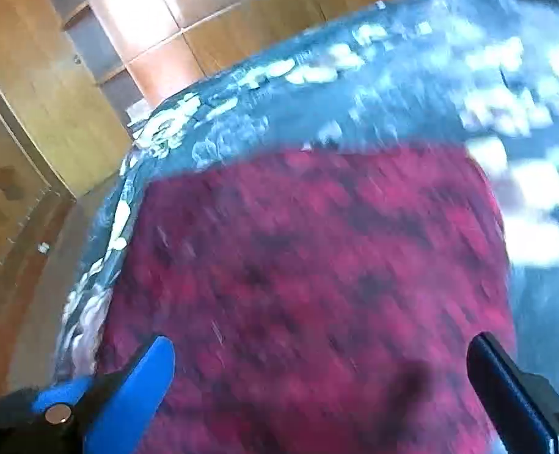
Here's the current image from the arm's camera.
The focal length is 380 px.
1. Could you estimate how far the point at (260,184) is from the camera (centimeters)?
21
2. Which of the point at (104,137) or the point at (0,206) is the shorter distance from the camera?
point at (0,206)
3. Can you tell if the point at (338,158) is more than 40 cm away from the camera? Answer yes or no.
No.
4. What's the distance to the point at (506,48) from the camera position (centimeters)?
52
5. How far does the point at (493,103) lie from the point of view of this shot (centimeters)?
41
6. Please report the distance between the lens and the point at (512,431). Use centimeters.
7
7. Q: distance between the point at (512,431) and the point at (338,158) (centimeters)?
16
